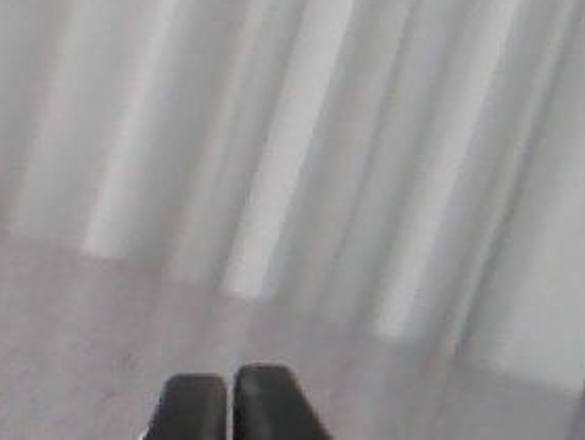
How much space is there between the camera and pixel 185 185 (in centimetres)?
81.1

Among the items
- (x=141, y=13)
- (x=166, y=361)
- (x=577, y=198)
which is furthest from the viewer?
(x=577, y=198)

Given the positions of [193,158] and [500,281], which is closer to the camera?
[193,158]

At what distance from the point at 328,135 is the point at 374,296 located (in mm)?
134

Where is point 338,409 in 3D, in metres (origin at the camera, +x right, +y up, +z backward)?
(0.026, -0.110, -0.605)

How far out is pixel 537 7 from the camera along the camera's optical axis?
0.791 meters

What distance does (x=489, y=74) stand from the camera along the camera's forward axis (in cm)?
79.0

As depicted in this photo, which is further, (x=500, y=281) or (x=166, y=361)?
(x=500, y=281)

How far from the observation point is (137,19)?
77.6cm

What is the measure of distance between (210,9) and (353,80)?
12.3 cm

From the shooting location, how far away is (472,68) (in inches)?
31.67

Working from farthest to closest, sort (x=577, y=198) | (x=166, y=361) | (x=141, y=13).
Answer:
1. (x=577, y=198)
2. (x=141, y=13)
3. (x=166, y=361)

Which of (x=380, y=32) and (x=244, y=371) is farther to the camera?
(x=380, y=32)

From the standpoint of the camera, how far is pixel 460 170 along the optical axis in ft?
2.638

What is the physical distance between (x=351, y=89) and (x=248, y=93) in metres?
0.081

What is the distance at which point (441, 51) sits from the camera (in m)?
0.825

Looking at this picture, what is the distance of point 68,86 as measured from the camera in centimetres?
79.5

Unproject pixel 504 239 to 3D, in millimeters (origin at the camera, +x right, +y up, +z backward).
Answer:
(174, -16, -868)

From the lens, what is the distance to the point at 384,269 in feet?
2.694

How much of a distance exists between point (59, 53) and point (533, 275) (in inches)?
16.52

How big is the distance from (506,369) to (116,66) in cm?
39.1

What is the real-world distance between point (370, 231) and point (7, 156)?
29.2 cm

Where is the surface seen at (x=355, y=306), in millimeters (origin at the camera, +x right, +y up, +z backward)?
(50, -69, -827)
